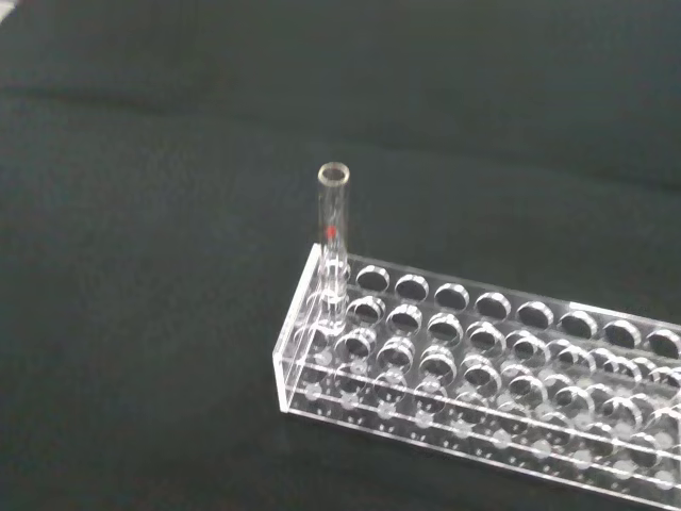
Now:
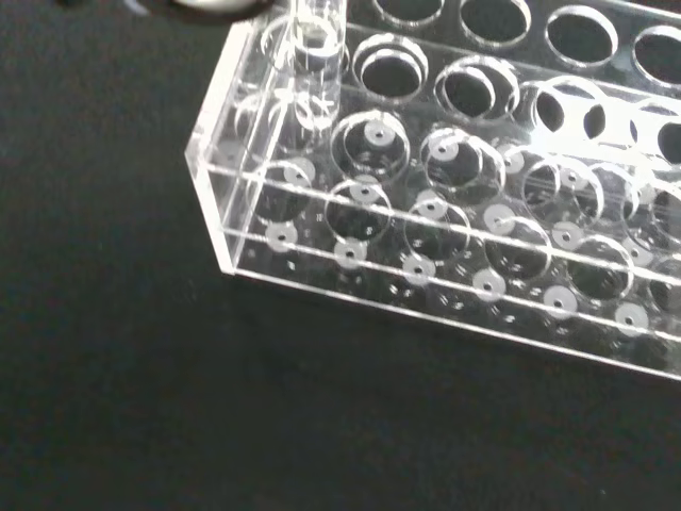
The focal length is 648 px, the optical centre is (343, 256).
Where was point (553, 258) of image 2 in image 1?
[462, 405]
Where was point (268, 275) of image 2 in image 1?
[306, 411]
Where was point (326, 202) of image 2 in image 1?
[334, 374]
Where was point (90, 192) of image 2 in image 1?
[214, 367]
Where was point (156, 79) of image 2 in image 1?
[249, 306]
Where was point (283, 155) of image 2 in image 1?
[314, 351]
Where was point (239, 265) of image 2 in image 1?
[291, 406]
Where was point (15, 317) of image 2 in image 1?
[174, 434]
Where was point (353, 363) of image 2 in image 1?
[350, 461]
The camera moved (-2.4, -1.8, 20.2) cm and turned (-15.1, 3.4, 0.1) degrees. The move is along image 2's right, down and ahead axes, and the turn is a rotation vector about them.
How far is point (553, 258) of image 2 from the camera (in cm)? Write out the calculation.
Same point in image 1: (462, 405)
Lens distortion: small
Corrected for the turn = (462, 405) rotated by (15.1, -3.4, -0.1) degrees = (420, 231)
Shift in x = 420 - 553 = -133 px
Pixels from centre = 420 - 343 = 77 px
Depth = (focal length · move right - pixels from centre · move ahead) / shift = (648 · (-2.4) - 77 · 20.2) / (-133) = (-1555.2 - 1555.4) / (-133) = -3110.6 / (-133) = 23.4 cm
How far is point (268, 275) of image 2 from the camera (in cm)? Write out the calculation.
Same point in image 1: (306, 411)
Lens distortion: small
Corrected for the turn = (306, 411) rotated by (15.1, -3.4, -0.1) degrees = (269, 238)
Shift in y = 238 - 275 = -37 px
Pixels from centre = 238 - 256 = -18 px
Depth = (focal length · move down - pixels from centre · move ahead) / shift = (648 · (-1.8) - (-18) · 20.2) / (-37) = (-1166.4 - (-363.6)) / (-37) = -802.8 / (-37) = 21.7 cm
